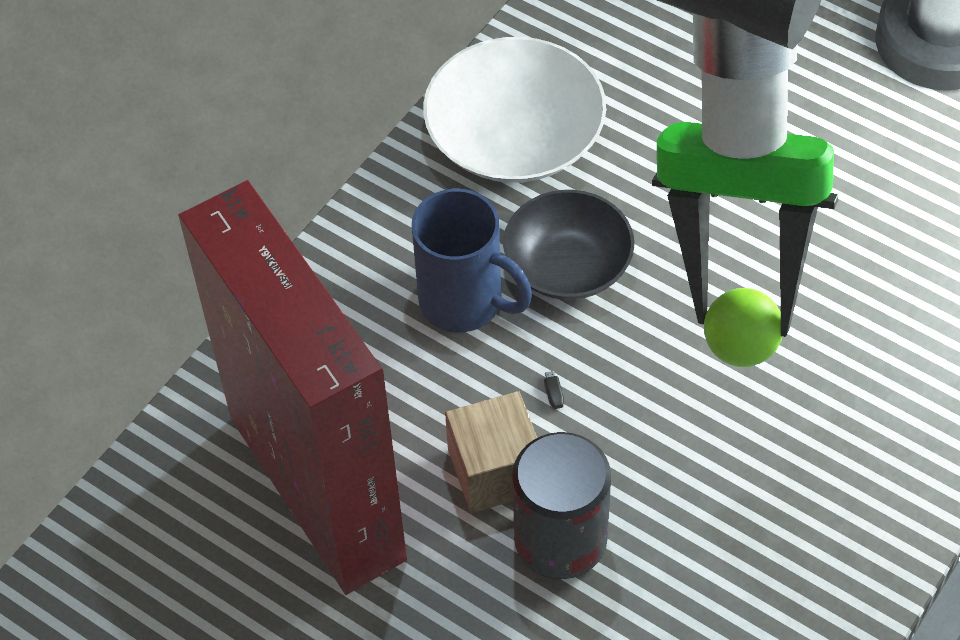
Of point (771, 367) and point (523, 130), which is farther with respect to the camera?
point (523, 130)

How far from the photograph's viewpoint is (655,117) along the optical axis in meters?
1.808

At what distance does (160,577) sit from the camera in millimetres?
1567

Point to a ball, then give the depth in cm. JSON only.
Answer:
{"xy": [743, 327], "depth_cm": 140.9}

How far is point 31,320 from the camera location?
2.628 meters

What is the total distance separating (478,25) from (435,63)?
0.094 meters

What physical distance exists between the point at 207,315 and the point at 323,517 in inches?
6.97

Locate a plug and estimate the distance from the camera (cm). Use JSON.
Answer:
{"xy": [554, 390], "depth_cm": 164.2}

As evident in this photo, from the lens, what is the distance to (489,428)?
5.124 ft

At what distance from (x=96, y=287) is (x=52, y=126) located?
0.958ft

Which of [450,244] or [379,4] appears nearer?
[450,244]

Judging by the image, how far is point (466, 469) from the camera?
1.542 m

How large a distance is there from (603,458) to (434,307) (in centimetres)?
24.6

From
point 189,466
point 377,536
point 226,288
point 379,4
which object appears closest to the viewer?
point 226,288

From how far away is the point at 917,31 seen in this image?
1.804m

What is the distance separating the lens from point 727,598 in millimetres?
1544

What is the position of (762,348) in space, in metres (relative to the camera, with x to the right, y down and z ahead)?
(0.202, 0.020, 1.415)

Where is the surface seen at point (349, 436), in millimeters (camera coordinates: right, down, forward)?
(-90, 81, 1370)

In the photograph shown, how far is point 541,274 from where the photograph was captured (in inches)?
67.38
